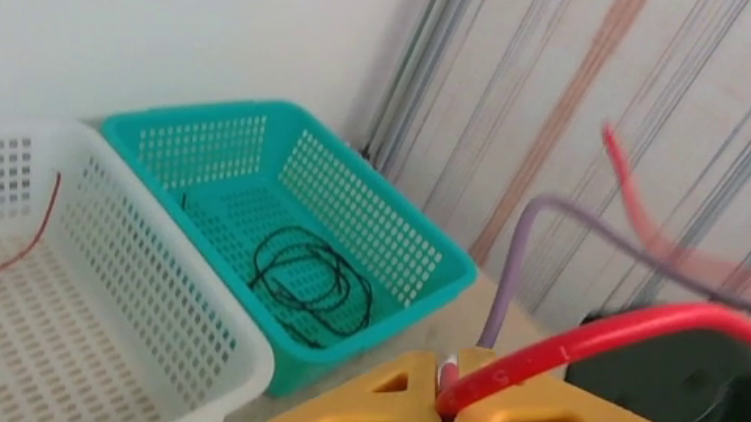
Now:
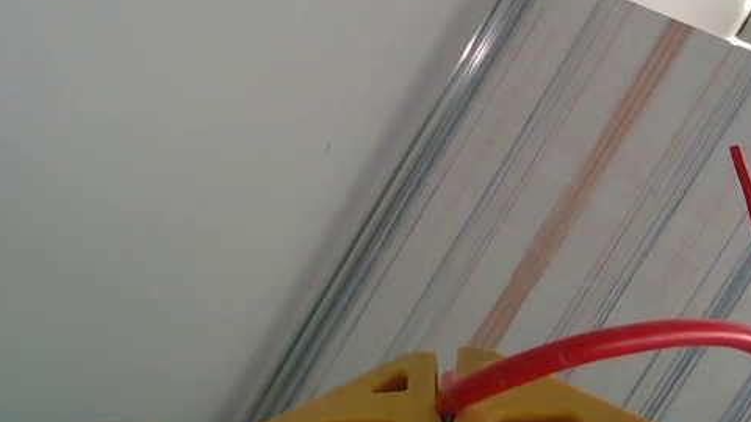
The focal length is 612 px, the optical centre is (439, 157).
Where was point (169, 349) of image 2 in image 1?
[299, 26]
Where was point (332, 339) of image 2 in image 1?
[462, 16]
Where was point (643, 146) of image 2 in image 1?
out of view
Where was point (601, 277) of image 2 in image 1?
out of view
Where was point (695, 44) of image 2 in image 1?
out of view
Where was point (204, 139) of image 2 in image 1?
out of view
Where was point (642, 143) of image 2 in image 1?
out of view
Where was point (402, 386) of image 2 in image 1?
on the gripper
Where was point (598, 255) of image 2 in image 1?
out of view
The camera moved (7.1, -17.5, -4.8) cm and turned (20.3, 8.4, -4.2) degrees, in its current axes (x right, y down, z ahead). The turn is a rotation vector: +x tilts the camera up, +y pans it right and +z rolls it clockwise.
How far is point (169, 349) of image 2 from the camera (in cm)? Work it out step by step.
Same point in image 1: (299, 26)
Lens distortion: small
With the camera's turn undone = (299, 26) rotated by (-20.3, -8.4, 4.2) degrees = (205, 231)
Disparity in y = 231 − 349 = -118 px
Pixels from centre = 231 − 157 = 74 px
Depth = (focal length × move down − pixels from centre × move ahead) / disparity = (612 × (-17.5) − 74 × (-4.8)) / (-118) = (-10710 − (-355.2)) / (-118) = -10354.8 / (-118) = 87.8 cm
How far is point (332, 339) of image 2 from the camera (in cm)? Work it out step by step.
Same point in image 1: (462, 16)
Lens distortion: small
With the camera's turn undone = (462, 16) rotated by (-20.3, -8.4, 4.2) degrees = (374, 234)
Disparity in y = 234 − 339 = -105 px
Pixels from centre = 234 − 157 = 77 px
Depth = (focal length × move down − pixels from centre × move ahead) / disparity = (612 × (-17.5) − 77 × (-4.8)) / (-105) = (-10710 − (-369.6)) / (-105) = -10340.4 / (-105) = 98.5 cm
